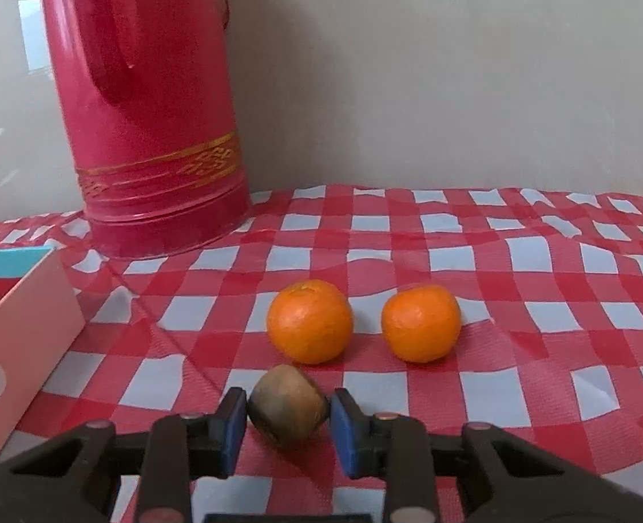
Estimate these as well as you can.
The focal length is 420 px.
Query: The spot at pixel (604, 399) or the spot at pixel (14, 186): which one is nearer the camera?
Result: the spot at pixel (604, 399)
Query: Is the spot at pixel (337, 32) less than 82 centimetres out from the lens?
Result: yes
Query: Let me know the depth of the spot at pixel (377, 364). [centimeters]
Result: 20.1 centimetres
